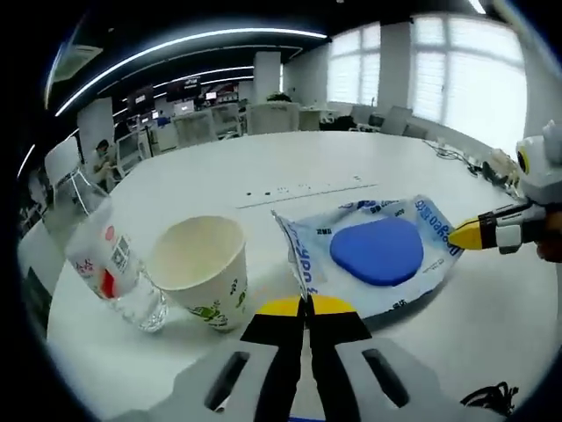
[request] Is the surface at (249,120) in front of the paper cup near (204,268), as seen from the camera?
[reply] no
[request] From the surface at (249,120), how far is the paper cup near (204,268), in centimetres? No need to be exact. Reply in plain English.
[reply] The vector from the surface at (249,120) to the paper cup near (204,268) has a length of 171 centimetres.
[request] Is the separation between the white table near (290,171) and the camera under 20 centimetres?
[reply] no
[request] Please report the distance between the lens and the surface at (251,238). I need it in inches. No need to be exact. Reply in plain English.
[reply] The range from the camera to the surface at (251,238) is 9 inches.
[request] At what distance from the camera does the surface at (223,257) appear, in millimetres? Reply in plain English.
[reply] The range from the camera to the surface at (223,257) is 139 millimetres.
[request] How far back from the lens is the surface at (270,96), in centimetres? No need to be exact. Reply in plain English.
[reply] The surface at (270,96) sits 274 centimetres from the camera.
